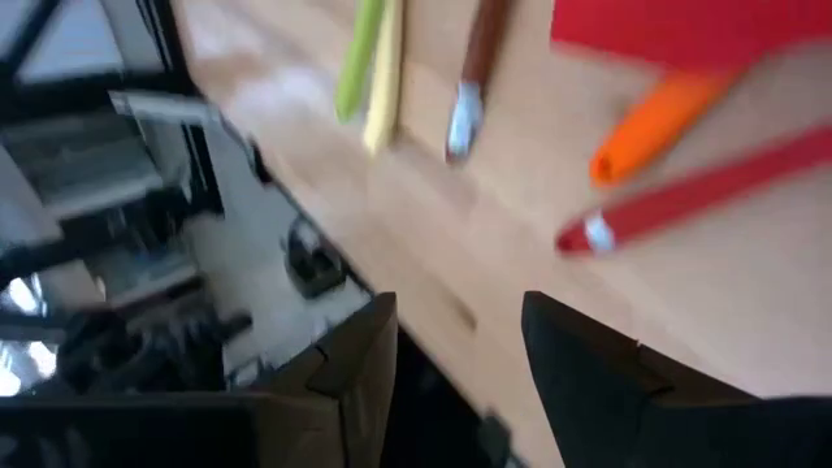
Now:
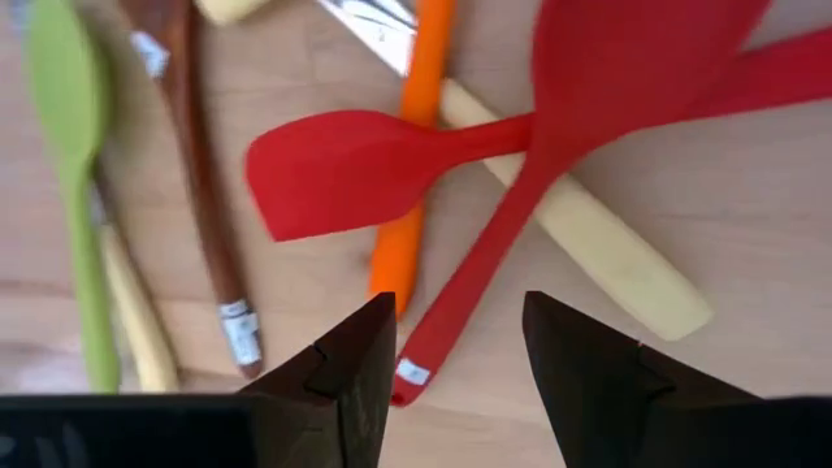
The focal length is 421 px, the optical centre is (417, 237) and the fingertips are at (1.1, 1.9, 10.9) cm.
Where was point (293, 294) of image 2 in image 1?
[526, 104]
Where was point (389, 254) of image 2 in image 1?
[646, 120]
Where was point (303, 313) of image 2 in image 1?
[524, 127]
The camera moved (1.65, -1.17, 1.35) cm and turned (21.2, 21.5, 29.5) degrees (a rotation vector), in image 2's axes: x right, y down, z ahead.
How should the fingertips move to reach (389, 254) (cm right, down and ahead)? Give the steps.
Same point in image 1: (646, 120)
Lens distortion: small
Corrected for the turn = (646, 120) rotated by (-21.2, -21.5, -29.5) degrees = (431, 232)
Parallax in x = 431 - 389 = 42 px
Pixels from centre = 431 - 417 = 14 px
Depth = (focal length * move right - pixels from centre * move ahead) / parallax = (421 * 1.65 - 14 * 1.35) / 42 = (694.65 - 18.9) / 42 = 675.75 / 42 = 16.1 cm
Right of the camera = (x - centre x) * depth / focal length = (389 - 417) * 16.1 / 421 = -1.1 cm
Down from the camera = (y - centre y) * depth / focal length = (254 - 237) * 16.1 / 421 = 0.7 cm
From the fingertips = (right, down, depth) - fingertips = (-1.1, 0.7, 16.1) - (1.1, 1.9, 10.9) = (-2.2, -1.2, 5.2) cm
If I closed now, would that point be between the fingertips? no
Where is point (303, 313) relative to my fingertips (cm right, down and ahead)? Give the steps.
Same point in image 1: (524, 127)
Lens distortion: small
Corrected for the turn = (524, 127) rotated by (-21.2, -21.5, -29.5) degrees = (342, 284)
Parallax in x = 342 - 303 = 39 px
Pixels from centre = 342 - 417 = -75 px
Depth = (focal length * move right - pixels from centre * move ahead) / parallax = (421 * 1.65 - (-75) * 1.35) / 39 = (694.65 - (-101.25)) / 39 = 795.9 / 39 = 20.4 cm
Right of the camera = (x - centre x) * depth / focal length = (303 - 417) * 20.4 / 421 = -5.5 cm
Down from the camera = (y - centre y) * depth / focal length = (313 - 237) * 20.4 / 421 = 3.7 cm
From the fingertips = (right, down, depth) - fingertips = (-5.5, 3.7, 20.4) - (1.1, 1.9, 10.9) = (-6.6, 1.8, 9.5) cm
If I closed now, would that point be between the fingertips? no
